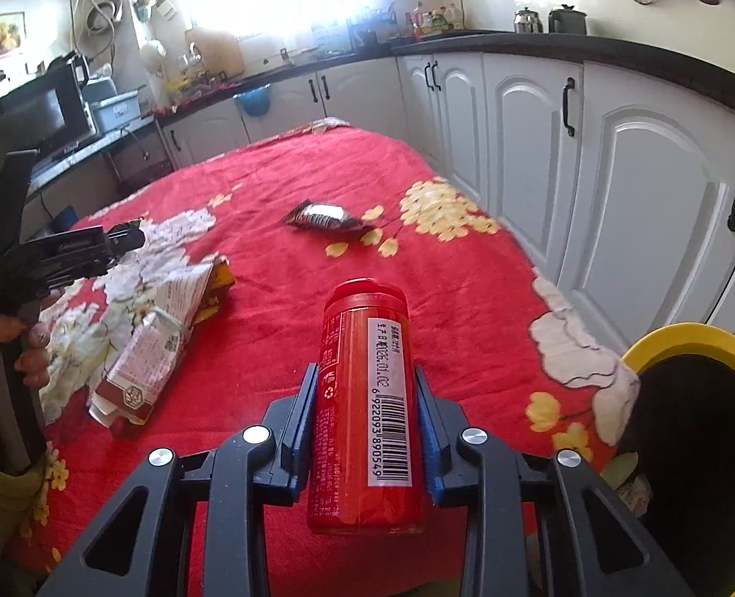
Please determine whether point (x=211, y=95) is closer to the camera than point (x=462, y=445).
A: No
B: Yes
A: No
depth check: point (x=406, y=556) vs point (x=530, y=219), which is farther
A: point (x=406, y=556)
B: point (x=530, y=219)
B: point (x=530, y=219)
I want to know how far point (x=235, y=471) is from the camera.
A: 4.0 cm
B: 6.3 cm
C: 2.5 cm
B: 6.3 cm
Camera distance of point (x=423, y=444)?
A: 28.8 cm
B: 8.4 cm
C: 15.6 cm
B: 8.4 cm
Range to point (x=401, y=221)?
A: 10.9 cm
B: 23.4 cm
B: 23.4 cm
